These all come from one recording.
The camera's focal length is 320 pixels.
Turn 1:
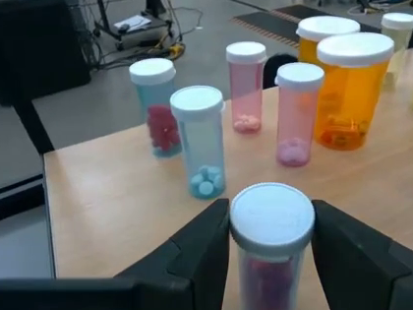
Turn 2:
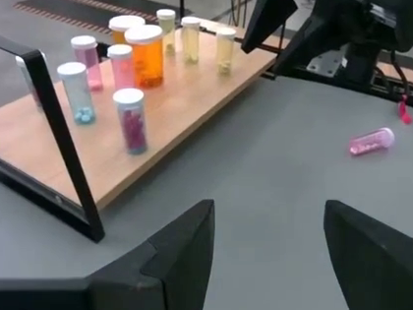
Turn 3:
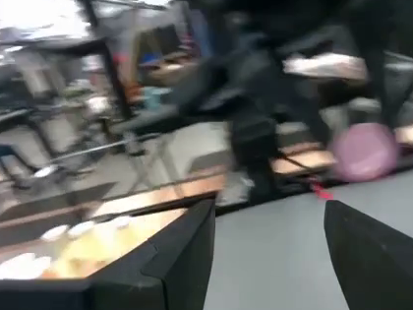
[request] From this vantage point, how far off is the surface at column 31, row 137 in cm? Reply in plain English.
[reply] About 375.7 cm.
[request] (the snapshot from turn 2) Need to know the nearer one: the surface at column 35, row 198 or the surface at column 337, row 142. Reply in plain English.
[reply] That would be the surface at column 35, row 198.
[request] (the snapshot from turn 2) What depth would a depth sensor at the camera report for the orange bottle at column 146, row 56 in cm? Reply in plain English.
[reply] Roughly 39.9 cm from the viewpoint.
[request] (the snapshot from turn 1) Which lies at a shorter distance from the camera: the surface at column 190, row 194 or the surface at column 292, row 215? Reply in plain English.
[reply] The surface at column 292, row 215 is nearer the lens.
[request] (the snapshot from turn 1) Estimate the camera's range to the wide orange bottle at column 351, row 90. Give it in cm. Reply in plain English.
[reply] That's 18.7 cm.
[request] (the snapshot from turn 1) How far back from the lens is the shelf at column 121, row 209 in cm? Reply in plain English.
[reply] Estimated at 19.3 cm.
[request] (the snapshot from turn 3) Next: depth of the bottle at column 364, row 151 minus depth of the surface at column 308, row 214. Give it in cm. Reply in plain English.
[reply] Depth difference is -32.8 cm.
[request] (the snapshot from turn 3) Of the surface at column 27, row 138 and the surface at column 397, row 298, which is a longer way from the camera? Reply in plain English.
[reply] That's the surface at column 27, row 138.
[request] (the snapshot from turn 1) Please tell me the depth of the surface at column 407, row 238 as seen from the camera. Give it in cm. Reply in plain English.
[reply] Its depth is about 15.5 cm.
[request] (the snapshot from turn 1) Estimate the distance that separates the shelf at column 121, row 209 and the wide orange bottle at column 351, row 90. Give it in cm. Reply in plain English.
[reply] I'd say 15.6 cm.
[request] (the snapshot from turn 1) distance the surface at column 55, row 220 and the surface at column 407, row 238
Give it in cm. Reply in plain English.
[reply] I get 19.4 cm.
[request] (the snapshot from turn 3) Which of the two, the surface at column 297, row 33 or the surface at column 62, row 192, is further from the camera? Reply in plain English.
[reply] The surface at column 62, row 192, by depth.
